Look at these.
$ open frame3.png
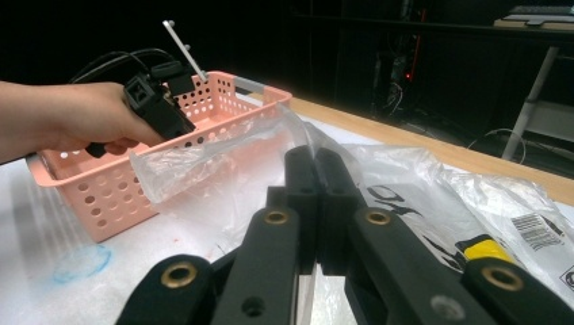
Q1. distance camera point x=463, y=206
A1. Approximately 29.0 cm.

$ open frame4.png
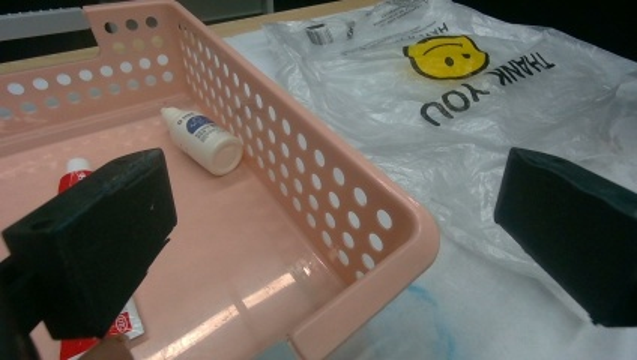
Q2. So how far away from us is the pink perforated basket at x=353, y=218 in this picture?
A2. I'd estimate 15.2 cm.

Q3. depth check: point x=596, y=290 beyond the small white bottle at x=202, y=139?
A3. No.

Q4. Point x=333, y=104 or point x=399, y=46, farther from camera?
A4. Point x=399, y=46 is the farther one.

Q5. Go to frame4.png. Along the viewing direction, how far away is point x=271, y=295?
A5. It's 17.9 cm away.

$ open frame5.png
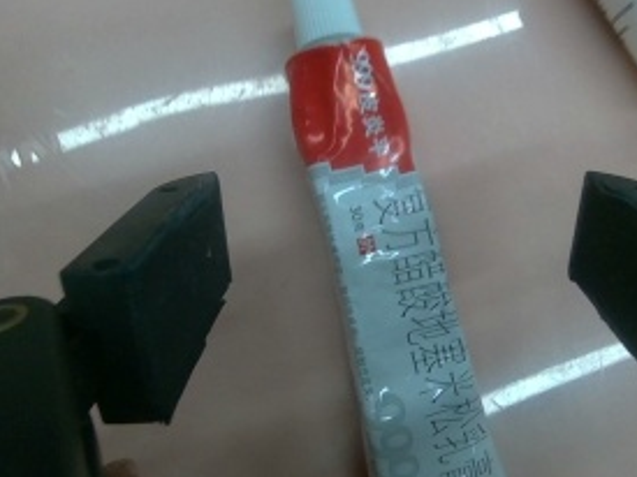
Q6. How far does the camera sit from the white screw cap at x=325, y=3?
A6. About 10.4 cm from the camera.

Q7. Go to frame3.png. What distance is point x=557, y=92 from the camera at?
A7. It's 125.6 cm away.

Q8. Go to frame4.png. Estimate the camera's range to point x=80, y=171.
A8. 20.6 cm, roughly.

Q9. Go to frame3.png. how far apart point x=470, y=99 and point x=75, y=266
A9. ~183.5 cm

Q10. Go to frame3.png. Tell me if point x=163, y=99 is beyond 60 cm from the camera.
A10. No.

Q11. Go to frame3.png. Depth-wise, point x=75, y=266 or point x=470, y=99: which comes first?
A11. The nearer one is point x=75, y=266.

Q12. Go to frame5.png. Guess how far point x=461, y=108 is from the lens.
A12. 12.2 cm from the camera.

